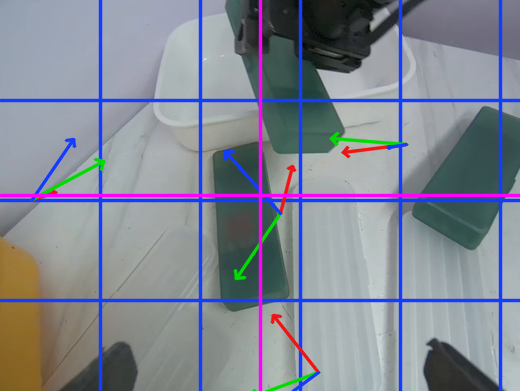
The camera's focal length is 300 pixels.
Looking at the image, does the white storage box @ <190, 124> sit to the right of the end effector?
no
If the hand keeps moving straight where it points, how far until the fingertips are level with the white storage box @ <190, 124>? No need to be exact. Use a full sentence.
The forward offset of the white storage box @ <190, 124> from the gripper's fingertips along the gripper's pointing direction is 319 mm.
